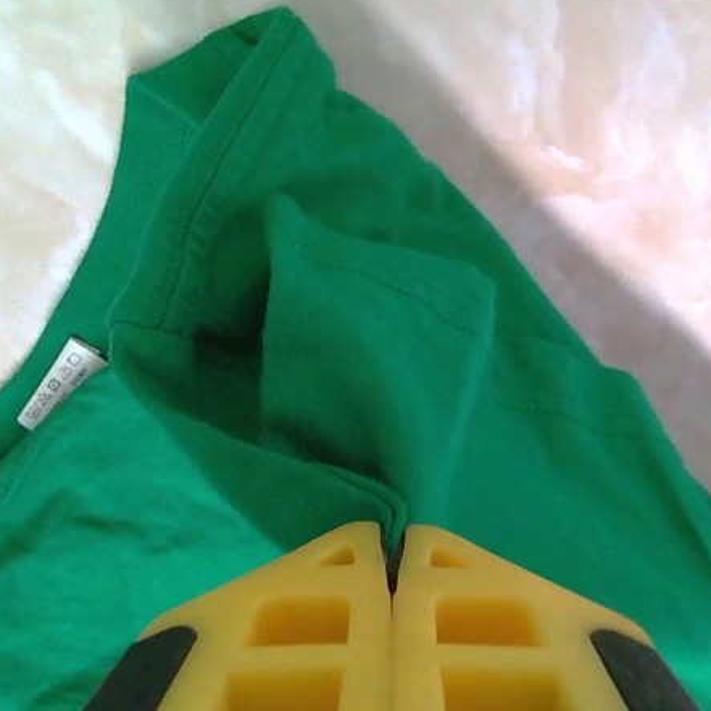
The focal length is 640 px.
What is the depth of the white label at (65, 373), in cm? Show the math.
True span ~ 3.1 cm
Endpoints: (18, 421), (91, 348)
Span in the image = sqrt((91 - 18)**2 + (421 - 348)**2) = 103 px
Distance from the camera = focal length * true span / span in the image = 640 * 3.1 / 103 = 19.3 cm
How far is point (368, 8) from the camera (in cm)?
18.7
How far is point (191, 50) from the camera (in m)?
0.17
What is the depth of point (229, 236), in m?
0.17
